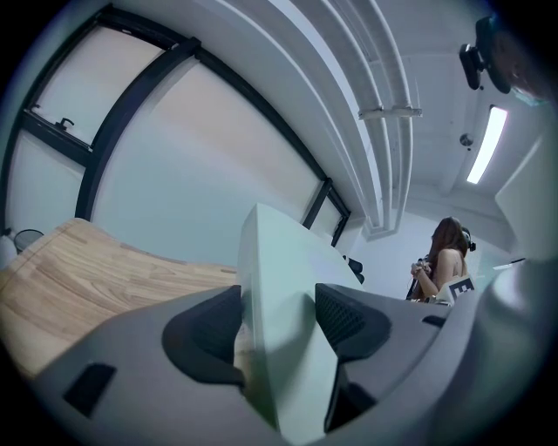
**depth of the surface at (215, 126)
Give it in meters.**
0.650

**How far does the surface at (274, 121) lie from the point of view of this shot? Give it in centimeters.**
83.9

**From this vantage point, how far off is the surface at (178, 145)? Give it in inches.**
22.2

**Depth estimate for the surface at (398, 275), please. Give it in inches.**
72.9

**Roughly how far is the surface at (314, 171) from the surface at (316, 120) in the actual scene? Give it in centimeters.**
58.2

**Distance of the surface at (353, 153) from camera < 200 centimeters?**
Yes.

